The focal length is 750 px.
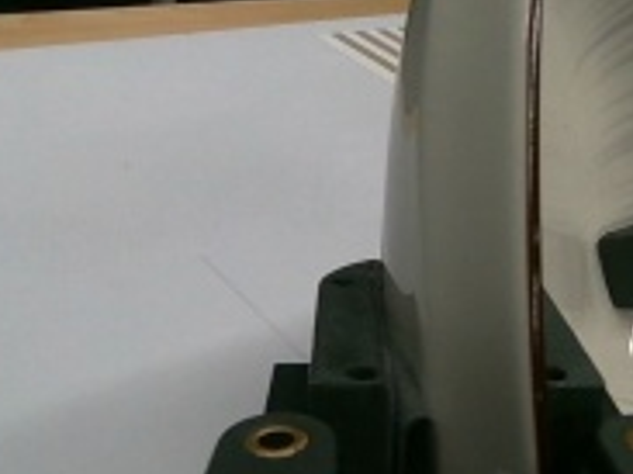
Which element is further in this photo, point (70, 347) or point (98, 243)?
point (98, 243)

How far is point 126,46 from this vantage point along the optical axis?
0.470 m

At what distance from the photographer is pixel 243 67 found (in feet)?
1.572

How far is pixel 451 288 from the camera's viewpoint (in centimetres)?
7.3

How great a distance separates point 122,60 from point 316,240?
0.191 m

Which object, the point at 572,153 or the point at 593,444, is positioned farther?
the point at 572,153

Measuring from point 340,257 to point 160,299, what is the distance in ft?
0.277

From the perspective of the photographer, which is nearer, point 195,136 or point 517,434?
point 517,434

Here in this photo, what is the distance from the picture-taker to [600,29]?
0.190 m

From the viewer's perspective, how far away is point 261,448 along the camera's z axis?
7.3cm

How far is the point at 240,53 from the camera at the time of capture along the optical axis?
49.5 cm

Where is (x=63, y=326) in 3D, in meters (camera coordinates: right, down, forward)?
(-0.088, 0.032, 0.265)

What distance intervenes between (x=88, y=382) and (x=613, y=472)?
0.209 metres

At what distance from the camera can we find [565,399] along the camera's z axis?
7.8 cm

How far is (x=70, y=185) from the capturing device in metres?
0.338

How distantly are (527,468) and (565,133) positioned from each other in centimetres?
14.6

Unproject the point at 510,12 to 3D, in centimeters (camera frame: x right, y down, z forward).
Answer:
(1.9, -2.2, 7.3)
